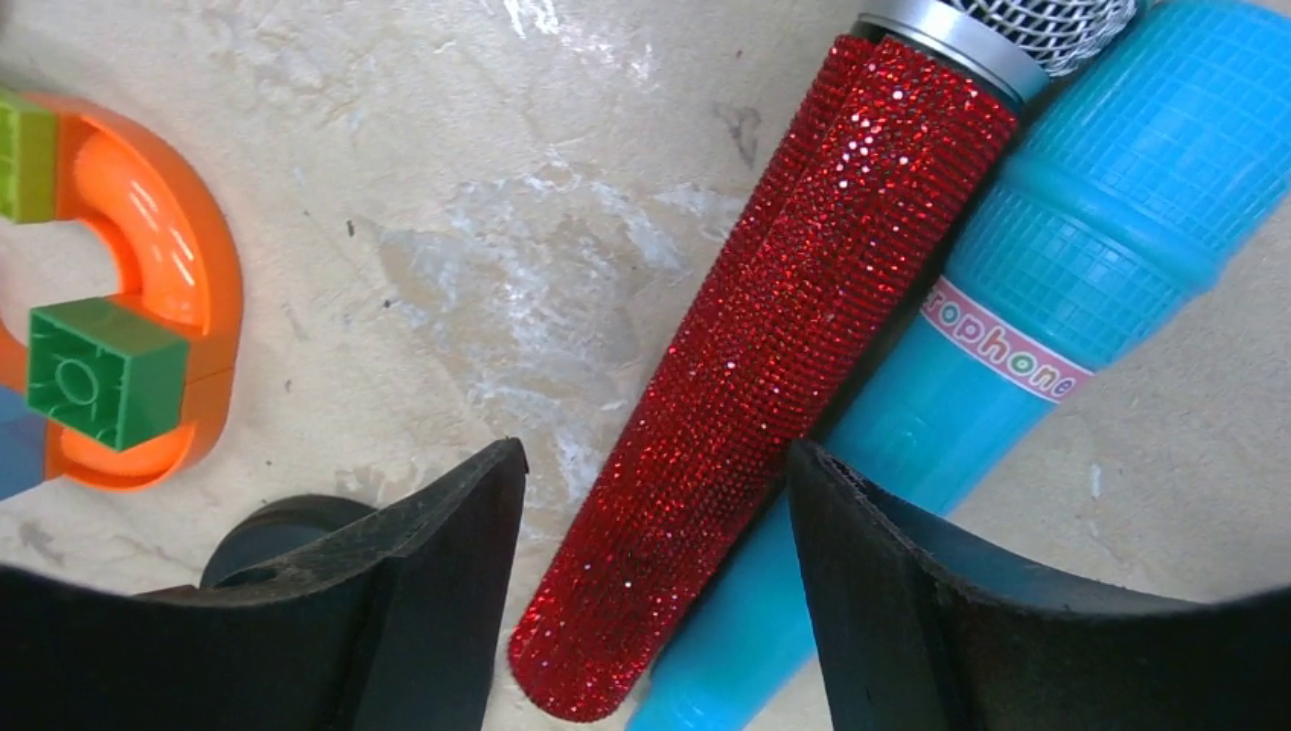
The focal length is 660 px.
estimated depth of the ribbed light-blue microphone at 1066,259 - 11.9 cm
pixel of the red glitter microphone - 792,335
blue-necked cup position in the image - No blue-necked cup in view
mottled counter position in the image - 503,229
